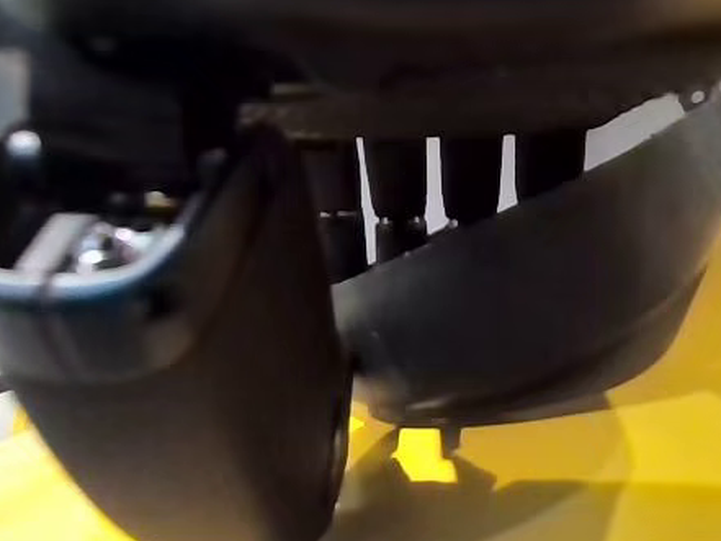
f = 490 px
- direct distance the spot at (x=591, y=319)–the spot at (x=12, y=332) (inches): 3.5
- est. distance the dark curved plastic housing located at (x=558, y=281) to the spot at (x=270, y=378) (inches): 2.2
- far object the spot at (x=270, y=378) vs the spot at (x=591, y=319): spot at (x=591, y=319)
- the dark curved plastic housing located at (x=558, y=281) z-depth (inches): 3.5
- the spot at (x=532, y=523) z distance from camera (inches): 3.5
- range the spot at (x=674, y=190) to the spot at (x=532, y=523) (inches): 2.7
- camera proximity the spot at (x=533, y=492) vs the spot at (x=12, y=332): spot at (x=12, y=332)
